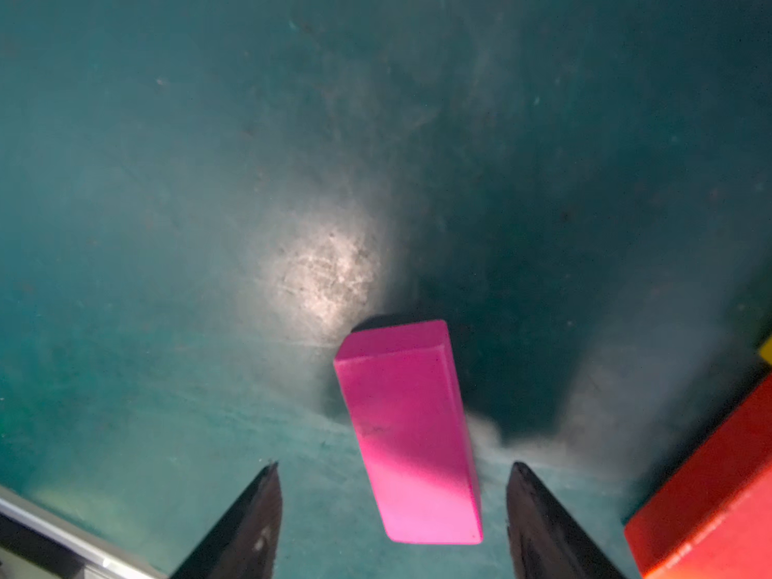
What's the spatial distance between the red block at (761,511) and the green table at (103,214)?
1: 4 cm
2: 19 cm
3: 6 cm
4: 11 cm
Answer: 2: 19 cm
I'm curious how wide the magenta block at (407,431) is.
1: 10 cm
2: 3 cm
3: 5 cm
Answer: 2: 3 cm
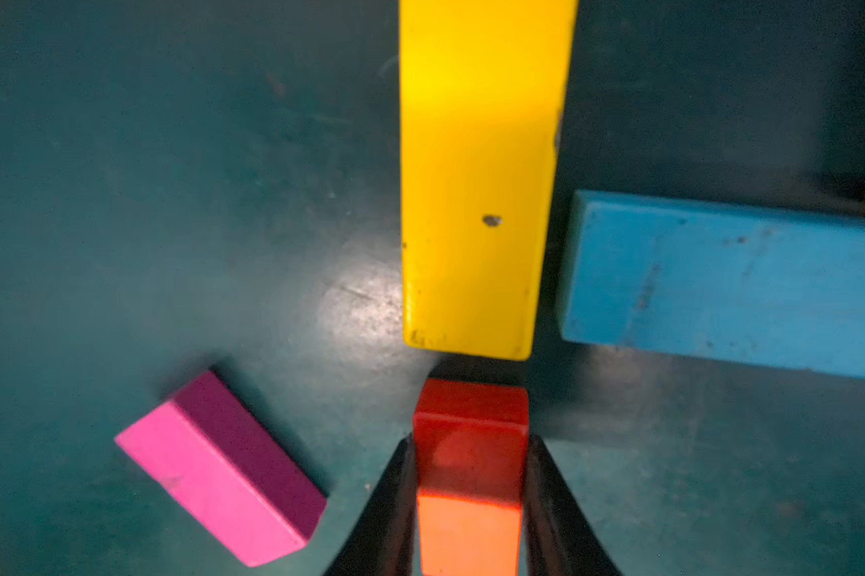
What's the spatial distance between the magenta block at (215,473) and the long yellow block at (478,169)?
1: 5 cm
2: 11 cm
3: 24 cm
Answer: 2: 11 cm
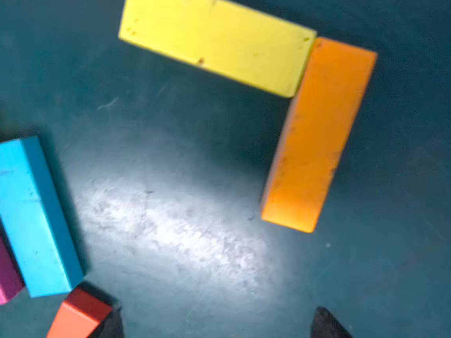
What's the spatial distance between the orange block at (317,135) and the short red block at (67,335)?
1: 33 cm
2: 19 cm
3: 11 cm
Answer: 2: 19 cm
